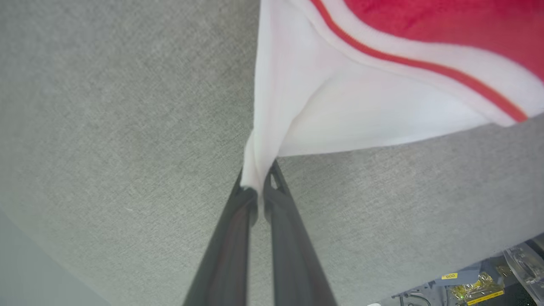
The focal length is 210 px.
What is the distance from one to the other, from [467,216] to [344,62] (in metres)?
0.132

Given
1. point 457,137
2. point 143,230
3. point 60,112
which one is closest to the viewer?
point 457,137

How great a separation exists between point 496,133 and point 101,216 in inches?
10.84

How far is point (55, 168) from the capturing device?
6.09 inches

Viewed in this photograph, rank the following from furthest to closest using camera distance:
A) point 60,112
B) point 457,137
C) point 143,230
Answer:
point 143,230, point 60,112, point 457,137

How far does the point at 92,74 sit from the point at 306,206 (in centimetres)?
15.7

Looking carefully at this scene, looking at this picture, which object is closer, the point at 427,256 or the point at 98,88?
the point at 98,88

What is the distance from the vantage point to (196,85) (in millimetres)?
116

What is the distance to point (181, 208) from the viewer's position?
147mm

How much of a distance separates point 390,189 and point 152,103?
15.2 cm

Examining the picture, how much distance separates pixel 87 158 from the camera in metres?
0.145

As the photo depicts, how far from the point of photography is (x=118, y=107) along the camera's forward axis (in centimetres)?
12.7

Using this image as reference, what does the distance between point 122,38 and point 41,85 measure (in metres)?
0.077

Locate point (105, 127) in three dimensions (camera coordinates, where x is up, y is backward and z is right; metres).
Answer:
(0.012, -0.134, -0.109)

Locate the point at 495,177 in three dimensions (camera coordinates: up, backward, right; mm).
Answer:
(-19, -118, 135)

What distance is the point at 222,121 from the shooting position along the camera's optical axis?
12.1cm

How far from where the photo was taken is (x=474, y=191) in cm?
12.2

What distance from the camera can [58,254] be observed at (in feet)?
0.669

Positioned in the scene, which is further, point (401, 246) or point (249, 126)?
point (401, 246)

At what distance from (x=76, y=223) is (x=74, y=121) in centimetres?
10.0

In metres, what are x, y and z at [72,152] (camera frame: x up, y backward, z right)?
(-0.005, -0.146, -0.144)

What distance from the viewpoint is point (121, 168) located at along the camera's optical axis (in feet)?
0.469
